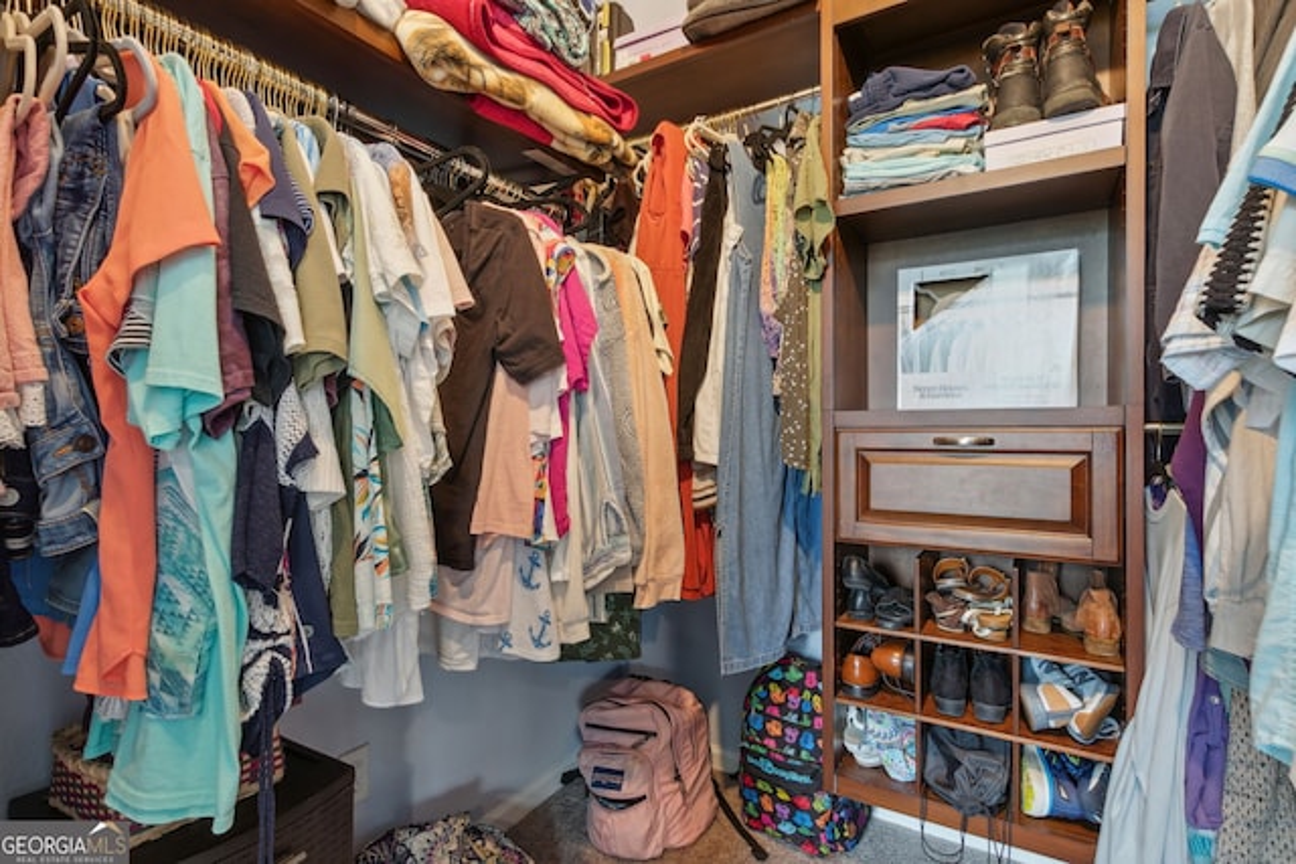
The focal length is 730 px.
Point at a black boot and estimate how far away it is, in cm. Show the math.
Location: (1013, 73)
Opposite edges: (1013, 23), (1013, 124)
Span in pixels = 124 - 23 = 101 px
Real span ≈ 19.7 cm
Distance from the camera = focal length · real span / span in pixels = 730 · 19.7 / 101 = 142.4 cm
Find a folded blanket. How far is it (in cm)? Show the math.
Location: (507, 90)
Opposite edges: (395, 27), (634, 164)
Span in pixels = √((634 - 395)² + (164 - 27)²) = 275 px
Real span ≈ 54.6 cm
Distance from the camera = focal length · real span / span in pixels = 730 · 54.6 / 275 = 144.9 cm
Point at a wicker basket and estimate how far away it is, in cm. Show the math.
Location: (94, 773)
Opposite edges: (49, 786), (282, 778)
Span in pixels = √((282 - 49)² + (786 - 778)²) = 233 px
Real span ≈ 35.5 cm
Distance from the camera = focal length · real span / span in pixels = 730 · 35.5 / 233 = 111.2 cm
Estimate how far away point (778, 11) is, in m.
1.571
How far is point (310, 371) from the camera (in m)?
1.013
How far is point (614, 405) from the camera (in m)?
1.496
